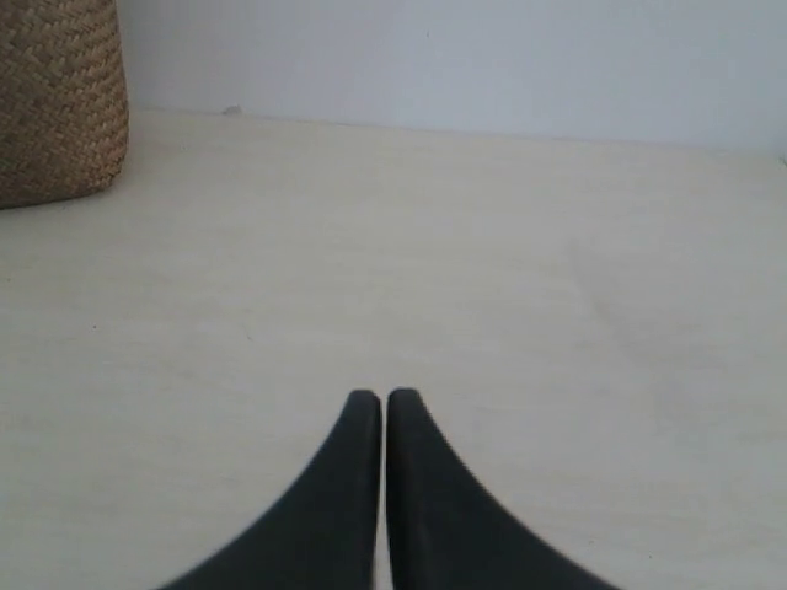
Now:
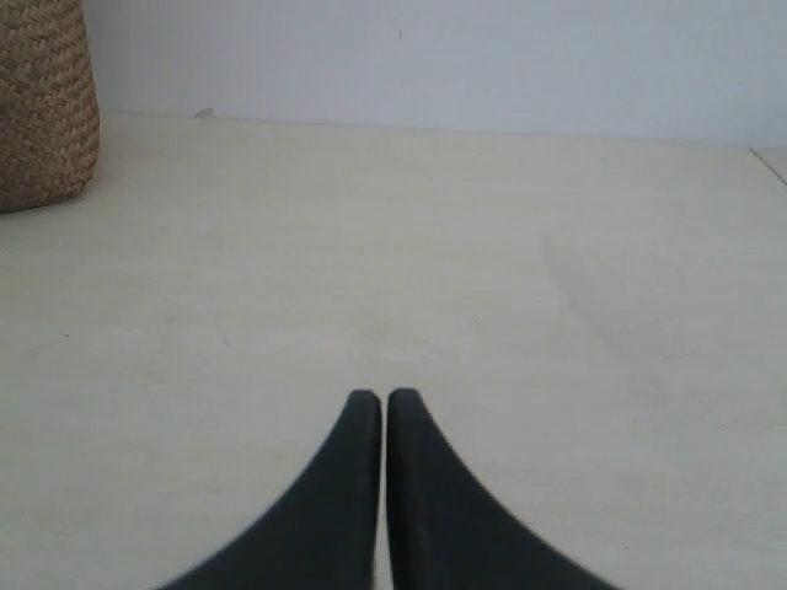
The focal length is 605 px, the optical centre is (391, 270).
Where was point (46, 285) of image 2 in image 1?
[73, 276]
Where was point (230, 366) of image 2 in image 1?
[250, 361]
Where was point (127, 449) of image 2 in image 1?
[147, 438]
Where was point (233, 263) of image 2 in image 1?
[255, 259]
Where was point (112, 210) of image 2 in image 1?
[139, 204]
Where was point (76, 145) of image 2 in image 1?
[106, 140]
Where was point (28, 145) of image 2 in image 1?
[60, 138]
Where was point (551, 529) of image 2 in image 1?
[567, 534]
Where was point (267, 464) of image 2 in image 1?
[284, 458]
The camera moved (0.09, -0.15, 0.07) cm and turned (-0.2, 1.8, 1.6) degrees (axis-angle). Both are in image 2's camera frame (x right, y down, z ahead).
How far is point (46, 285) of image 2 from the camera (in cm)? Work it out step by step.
Match in image 1: (73, 276)
Lens distortion: small
Corrected for the turn = (73, 276) rotated by (0.2, -1.8, -1.6) degrees = (49, 283)
Parallax in x = 49 - 46 = 3 px, too small to triangulate
Depth ≈ 41.8 cm
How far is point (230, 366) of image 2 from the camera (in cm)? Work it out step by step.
Match in image 1: (250, 361)
Lens distortion: small
Corrected for the turn = (250, 361) rotated by (0.2, -1.8, -1.6) degrees = (232, 364)
Parallax in x = 232 - 230 = 2 px, too small to triangulate
Depth ≈ 35.9 cm
